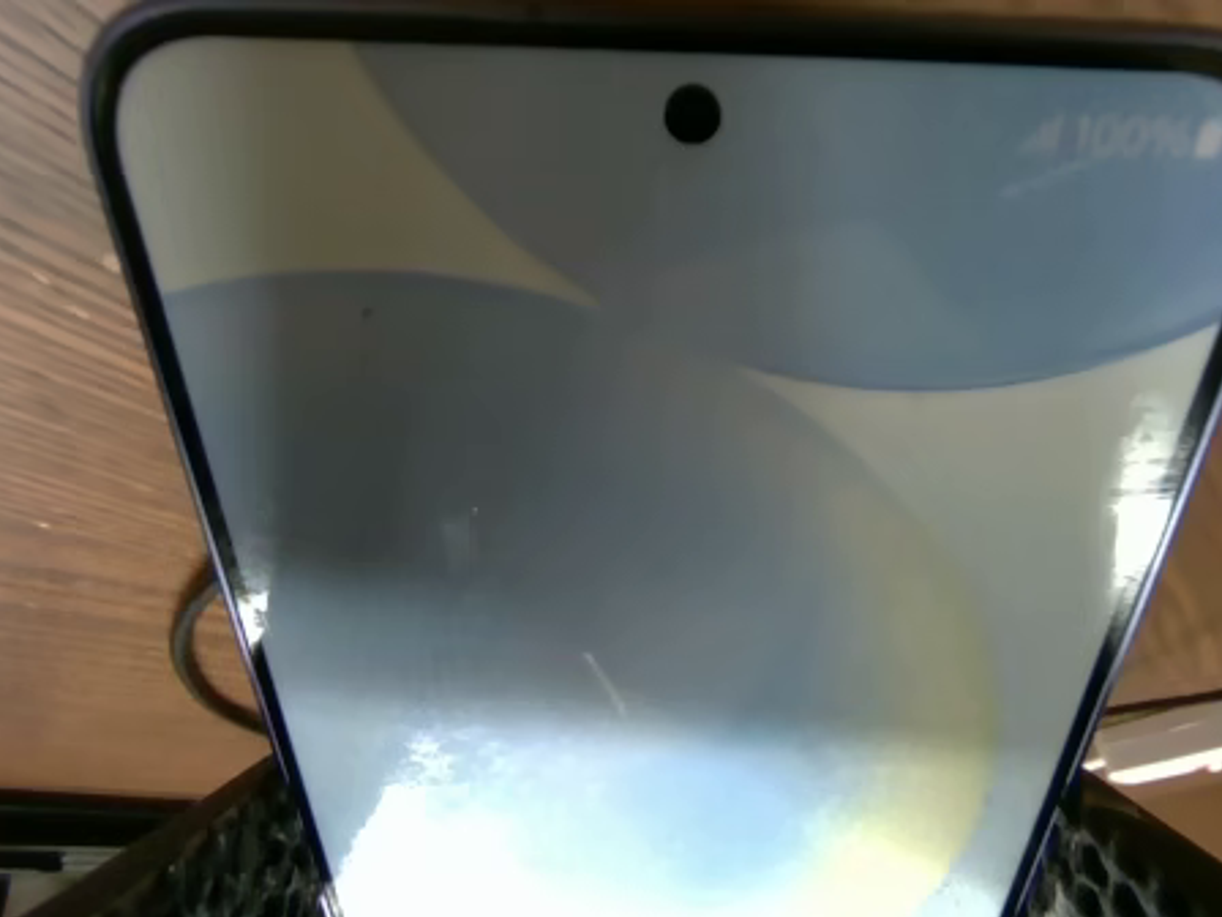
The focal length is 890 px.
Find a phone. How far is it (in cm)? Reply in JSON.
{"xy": [702, 326], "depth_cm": 6.4}
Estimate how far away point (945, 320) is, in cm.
6.2
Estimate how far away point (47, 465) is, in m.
0.15
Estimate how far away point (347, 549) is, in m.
0.07
